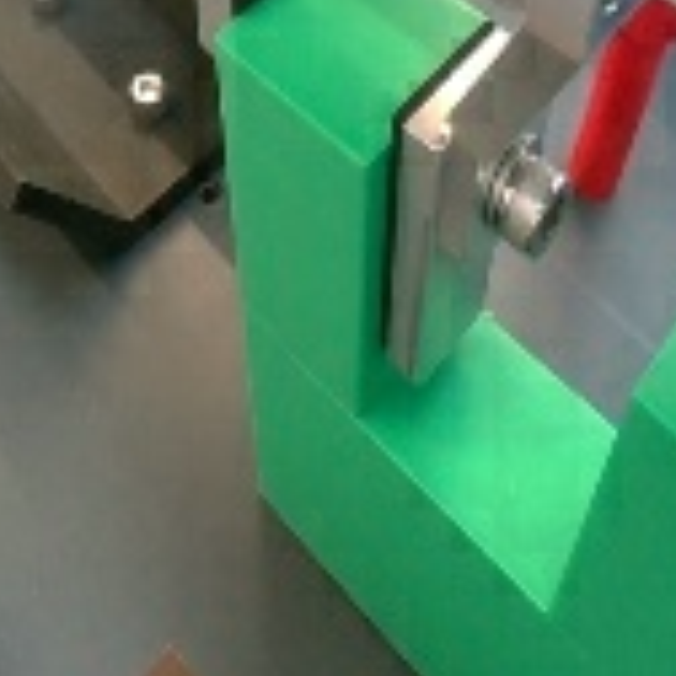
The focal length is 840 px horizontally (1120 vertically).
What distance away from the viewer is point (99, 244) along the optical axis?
0.771 ft

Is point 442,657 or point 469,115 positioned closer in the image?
point 469,115

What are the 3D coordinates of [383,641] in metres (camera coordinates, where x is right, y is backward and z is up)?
(0.010, -0.187, -0.052)

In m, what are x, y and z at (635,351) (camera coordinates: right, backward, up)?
(0.079, -0.227, -0.003)

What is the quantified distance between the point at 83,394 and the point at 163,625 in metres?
0.053

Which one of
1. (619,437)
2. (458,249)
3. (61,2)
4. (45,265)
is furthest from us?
(61,2)

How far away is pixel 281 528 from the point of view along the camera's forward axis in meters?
0.199

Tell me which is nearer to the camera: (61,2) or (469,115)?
(469,115)

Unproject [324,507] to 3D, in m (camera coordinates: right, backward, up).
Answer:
(-0.003, -0.182, -0.028)

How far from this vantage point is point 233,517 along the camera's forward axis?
0.654 ft

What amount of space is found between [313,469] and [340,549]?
0.016m

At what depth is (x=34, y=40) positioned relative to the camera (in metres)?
0.261

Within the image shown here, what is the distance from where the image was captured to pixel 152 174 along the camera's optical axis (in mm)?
239

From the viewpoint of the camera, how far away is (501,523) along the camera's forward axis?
0.147 metres

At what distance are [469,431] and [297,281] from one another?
0.039 m

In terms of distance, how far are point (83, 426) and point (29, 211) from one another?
0.042 m

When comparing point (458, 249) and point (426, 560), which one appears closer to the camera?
point (458, 249)

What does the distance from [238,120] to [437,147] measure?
0.124 ft

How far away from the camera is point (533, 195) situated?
12.0 cm

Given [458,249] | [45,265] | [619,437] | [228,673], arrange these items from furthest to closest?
[45,265] > [228,673] > [458,249] > [619,437]

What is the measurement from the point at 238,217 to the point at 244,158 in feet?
0.043

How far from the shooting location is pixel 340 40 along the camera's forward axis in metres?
0.130

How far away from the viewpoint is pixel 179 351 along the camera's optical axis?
0.220 meters
